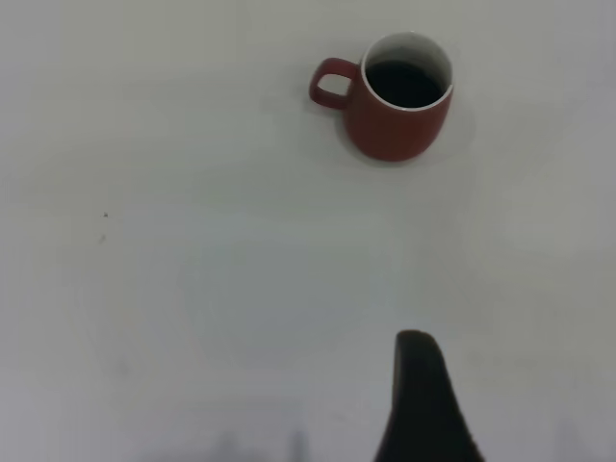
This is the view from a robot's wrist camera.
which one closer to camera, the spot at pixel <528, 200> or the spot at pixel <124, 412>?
the spot at pixel <124, 412>
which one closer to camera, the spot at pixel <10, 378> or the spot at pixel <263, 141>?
the spot at pixel <10, 378>
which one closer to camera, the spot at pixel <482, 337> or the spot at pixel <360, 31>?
the spot at pixel <482, 337>
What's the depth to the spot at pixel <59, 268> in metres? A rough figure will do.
roughly 0.49 meters
